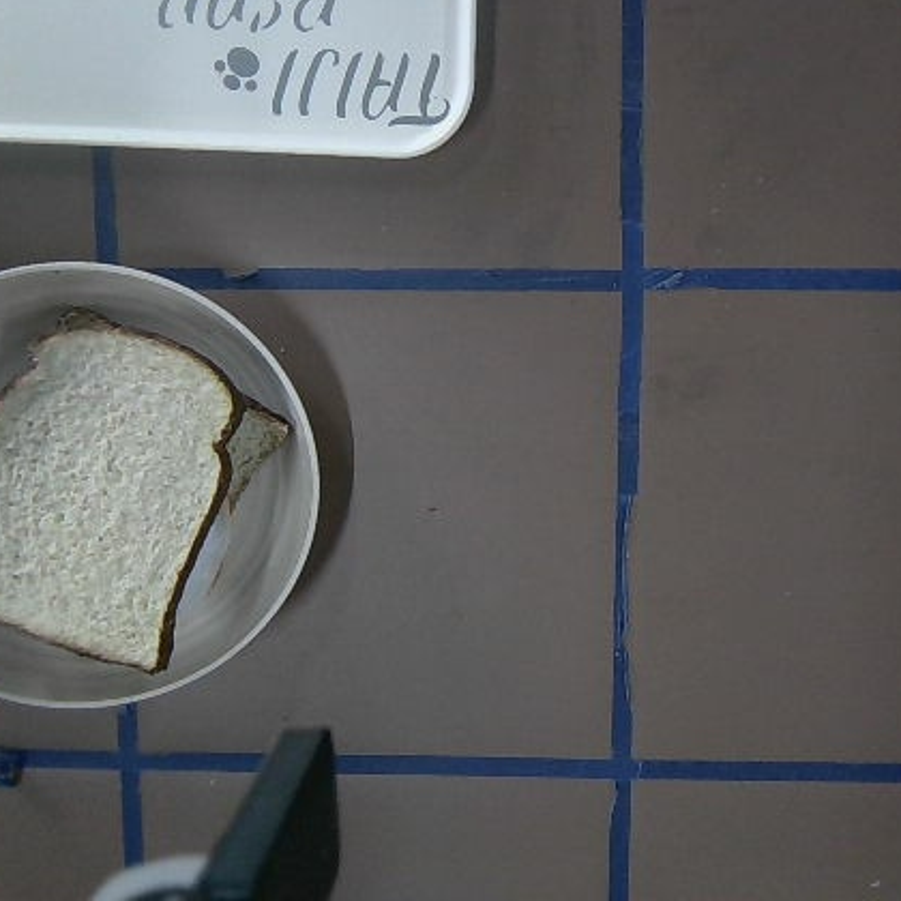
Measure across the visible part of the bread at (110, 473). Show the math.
True size ≈ 14.9 cm
Endpoints: (27, 632), (178, 345)
Size in the image = sqrt((178 - 27)^2 + (632 - 345)^2) = 324 px
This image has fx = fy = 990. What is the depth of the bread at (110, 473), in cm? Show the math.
Distance from the camera = focal length * true size / size in the image = 990 * 14.9 / 324 = 45.5 cm
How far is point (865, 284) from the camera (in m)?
0.46
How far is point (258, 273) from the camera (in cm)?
46.3
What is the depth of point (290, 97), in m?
0.45
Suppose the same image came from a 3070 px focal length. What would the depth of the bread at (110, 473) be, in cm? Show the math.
Distance from the camera = focal length * true size / size in the image = 3070 * 14.9 / 324 = 141.2 cm
